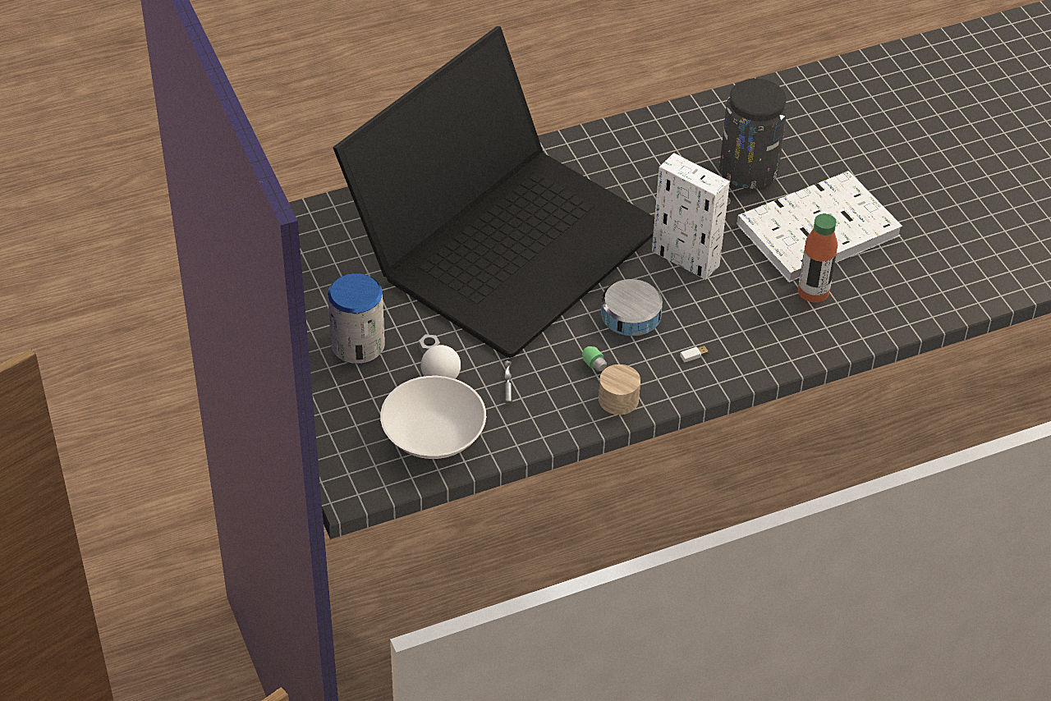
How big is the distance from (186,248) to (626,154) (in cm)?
68.1

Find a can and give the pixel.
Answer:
(631, 307)

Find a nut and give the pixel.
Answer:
(428, 341)

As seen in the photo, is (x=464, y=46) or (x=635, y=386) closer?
(x=635, y=386)

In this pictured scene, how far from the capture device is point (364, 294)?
289.1 centimetres

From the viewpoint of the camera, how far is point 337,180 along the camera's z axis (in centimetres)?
453.8

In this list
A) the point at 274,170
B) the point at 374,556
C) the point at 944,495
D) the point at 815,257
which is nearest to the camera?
the point at 944,495

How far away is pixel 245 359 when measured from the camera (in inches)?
111.43

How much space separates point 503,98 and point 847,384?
1291 mm

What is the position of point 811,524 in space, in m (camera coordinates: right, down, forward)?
(0.357, 0.218, 2.676)

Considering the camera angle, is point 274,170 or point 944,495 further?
point 274,170

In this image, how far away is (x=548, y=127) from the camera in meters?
4.66

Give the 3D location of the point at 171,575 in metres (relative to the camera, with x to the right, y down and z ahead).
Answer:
(-0.634, 0.402, 3.839)

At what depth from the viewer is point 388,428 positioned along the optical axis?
2.84 m

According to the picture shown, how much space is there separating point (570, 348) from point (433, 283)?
0.22m

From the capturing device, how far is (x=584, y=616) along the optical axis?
8.588ft

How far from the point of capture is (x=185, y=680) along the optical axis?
3690 mm

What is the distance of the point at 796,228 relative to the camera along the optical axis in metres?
3.12

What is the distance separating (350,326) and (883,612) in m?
0.82
